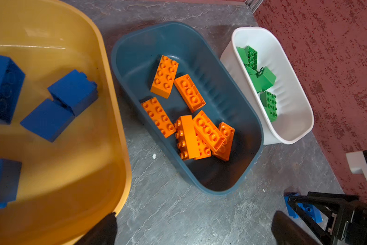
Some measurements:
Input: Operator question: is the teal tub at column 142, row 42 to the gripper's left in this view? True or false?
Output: True.
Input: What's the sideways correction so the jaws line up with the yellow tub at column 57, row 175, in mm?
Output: Left 163 millimetres.
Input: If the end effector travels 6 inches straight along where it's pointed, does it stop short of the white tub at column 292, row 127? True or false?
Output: True.
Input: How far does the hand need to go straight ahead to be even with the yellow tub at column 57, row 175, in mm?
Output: 87 millimetres.
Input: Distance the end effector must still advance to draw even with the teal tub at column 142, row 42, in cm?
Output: 20.3 centimetres.
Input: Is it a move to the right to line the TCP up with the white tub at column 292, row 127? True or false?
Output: True.
